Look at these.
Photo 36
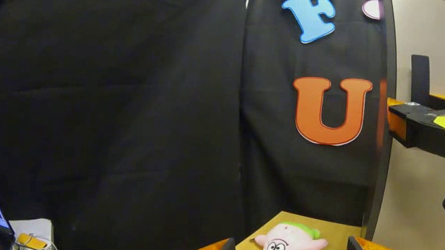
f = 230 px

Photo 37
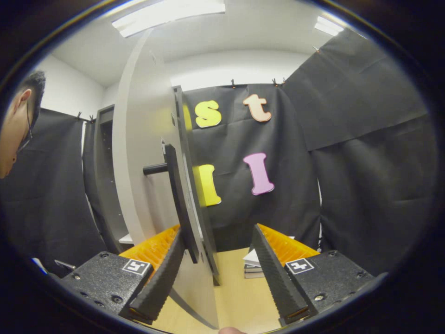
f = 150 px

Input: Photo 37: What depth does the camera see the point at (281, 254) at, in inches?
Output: 3.1 inches.
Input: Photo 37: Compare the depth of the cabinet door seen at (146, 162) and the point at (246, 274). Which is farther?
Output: The point at (246, 274).
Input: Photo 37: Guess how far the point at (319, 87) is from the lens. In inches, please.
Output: 22.2 inches.
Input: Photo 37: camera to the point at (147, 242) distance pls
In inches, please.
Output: 3.4 inches.
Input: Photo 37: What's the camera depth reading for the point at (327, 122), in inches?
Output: 23.3 inches.
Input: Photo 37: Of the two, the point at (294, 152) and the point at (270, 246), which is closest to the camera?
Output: The point at (270, 246).
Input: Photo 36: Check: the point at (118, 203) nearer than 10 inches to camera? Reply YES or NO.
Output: NO.
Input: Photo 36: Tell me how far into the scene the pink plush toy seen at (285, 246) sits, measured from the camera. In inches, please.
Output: 18.5 inches.
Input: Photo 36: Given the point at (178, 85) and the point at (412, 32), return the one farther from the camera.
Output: The point at (178, 85).
